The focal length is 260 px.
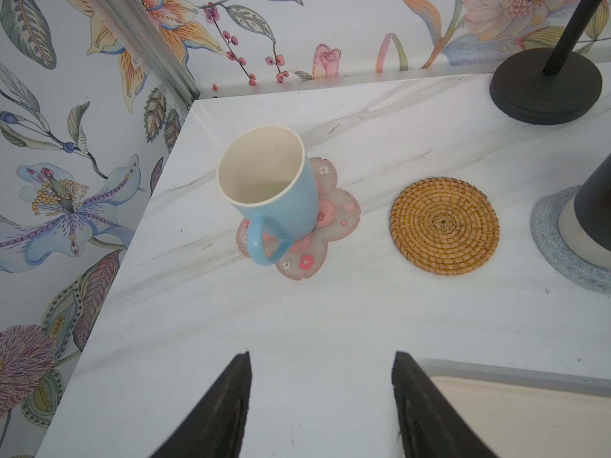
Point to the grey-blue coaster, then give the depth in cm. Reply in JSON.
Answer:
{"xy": [566, 253], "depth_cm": 22.3}

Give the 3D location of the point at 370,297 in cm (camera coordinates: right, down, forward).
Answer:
(6.7, 6.5, 26.1)

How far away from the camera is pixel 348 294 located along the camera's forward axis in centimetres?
26.8

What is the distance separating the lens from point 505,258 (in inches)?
9.46

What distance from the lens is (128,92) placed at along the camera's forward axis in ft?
1.386

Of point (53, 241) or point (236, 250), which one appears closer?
point (236, 250)

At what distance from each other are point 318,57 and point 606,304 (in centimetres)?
45.3

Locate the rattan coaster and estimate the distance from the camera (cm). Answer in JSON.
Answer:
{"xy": [443, 226], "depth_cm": 26.4}

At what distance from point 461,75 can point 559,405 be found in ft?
1.203

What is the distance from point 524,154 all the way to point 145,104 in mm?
561

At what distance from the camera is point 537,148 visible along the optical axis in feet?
0.902

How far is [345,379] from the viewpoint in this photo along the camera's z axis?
0.239 meters

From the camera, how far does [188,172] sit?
15.86 inches

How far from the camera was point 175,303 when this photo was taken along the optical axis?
0.318 metres

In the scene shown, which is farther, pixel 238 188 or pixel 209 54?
pixel 209 54

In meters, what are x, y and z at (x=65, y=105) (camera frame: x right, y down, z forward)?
(-0.306, -0.149, 0.347)

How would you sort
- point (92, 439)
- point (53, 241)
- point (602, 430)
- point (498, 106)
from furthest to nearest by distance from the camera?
1. point (53, 241)
2. point (498, 106)
3. point (92, 439)
4. point (602, 430)

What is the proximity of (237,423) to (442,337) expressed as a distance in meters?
0.210

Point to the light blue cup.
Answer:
[273, 186]

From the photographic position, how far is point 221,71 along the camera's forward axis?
474mm
